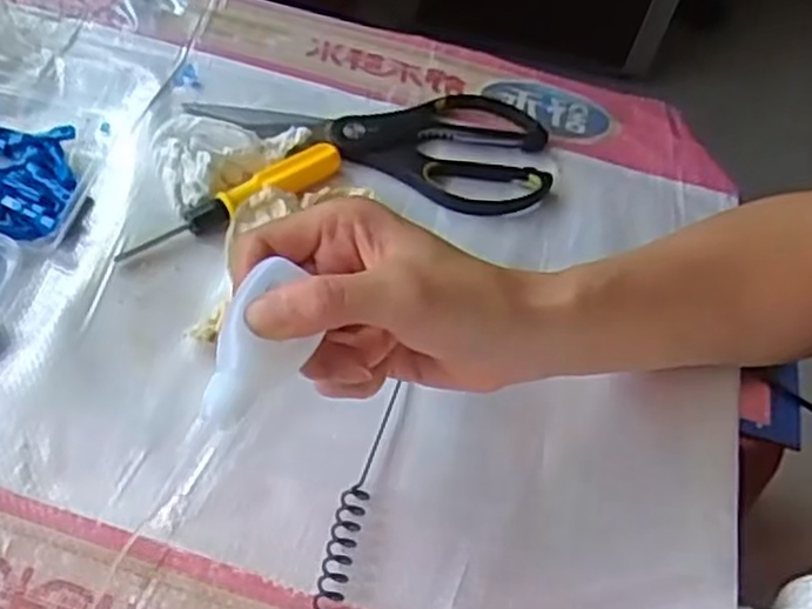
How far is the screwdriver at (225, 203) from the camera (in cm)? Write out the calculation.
Opposite edges: (116, 255), (341, 155)
Real span across the line of sight ≈ 13.6 cm
Span in pixels = √((341 − 116)² + (255 − 155)²) = 246 px
Focal length ≈ 870 px
Distance from the camera = focal length × real span / span in pixels = 870 × 13.6 / 246 = 48.1 cm
